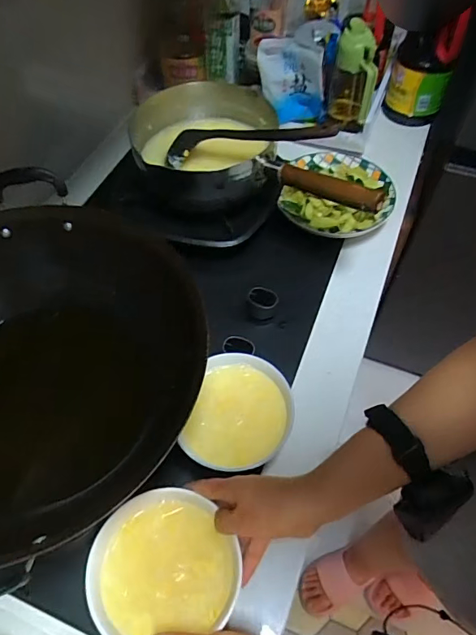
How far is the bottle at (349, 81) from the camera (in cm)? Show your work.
Edges: (361, 18), (341, 130)
True span ~ 21.0 cm
Span in the image = sqrt((361 - 341)**2 + (130 - 18)**2) = 114 px
Focal length ~ 450 px
Depth = focal length * true span / span in the image = 450 * 21.0 / 114 = 82.9 cm
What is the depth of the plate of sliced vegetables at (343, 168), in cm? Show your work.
Edges: (278, 196), (396, 196)
True span ~ 20.1 cm
Span in the image = 396 - 278 = 118 px
Depth = focal length * true span / span in the image = 450 * 20.1 / 118 = 76.7 cm
